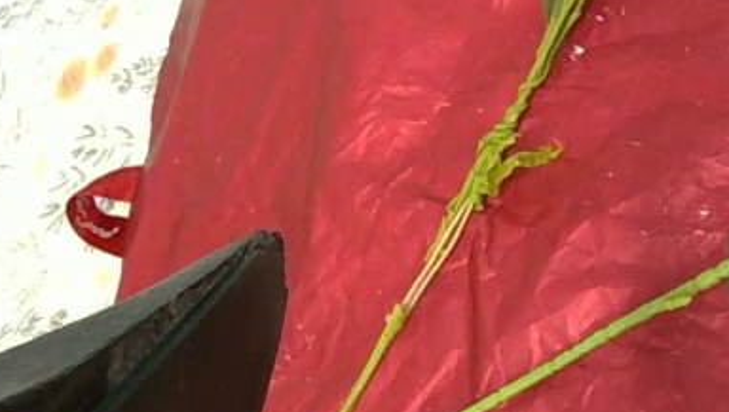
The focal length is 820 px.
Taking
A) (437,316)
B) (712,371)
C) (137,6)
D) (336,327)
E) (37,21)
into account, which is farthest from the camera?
(37,21)

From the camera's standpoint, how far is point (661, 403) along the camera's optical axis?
285mm

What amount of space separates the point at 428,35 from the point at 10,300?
366 millimetres

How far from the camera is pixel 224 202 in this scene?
1.559 feet

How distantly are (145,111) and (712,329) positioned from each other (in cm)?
40.9

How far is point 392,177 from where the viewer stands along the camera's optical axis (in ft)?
1.293

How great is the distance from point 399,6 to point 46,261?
318 millimetres

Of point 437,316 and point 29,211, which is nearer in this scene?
point 437,316

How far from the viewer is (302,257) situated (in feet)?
1.392

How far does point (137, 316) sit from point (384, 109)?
30.8cm

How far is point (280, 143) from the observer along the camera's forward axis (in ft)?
1.480

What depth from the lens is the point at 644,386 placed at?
0.956 feet

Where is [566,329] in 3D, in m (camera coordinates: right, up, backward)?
(0.080, -0.048, -0.317)

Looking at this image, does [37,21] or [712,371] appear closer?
[712,371]

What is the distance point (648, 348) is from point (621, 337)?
0.011 metres

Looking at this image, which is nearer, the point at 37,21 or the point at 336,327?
the point at 336,327

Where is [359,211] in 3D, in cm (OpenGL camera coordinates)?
(-0.1, -0.2, -40.1)

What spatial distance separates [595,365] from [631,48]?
0.134m

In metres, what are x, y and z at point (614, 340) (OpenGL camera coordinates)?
(0.094, -0.051, -0.303)

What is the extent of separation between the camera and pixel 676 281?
0.293 meters

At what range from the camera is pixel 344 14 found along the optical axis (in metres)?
0.434

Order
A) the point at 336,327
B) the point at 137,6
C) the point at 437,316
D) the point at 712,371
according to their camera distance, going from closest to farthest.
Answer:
the point at 712,371, the point at 437,316, the point at 336,327, the point at 137,6

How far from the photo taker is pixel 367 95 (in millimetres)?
412
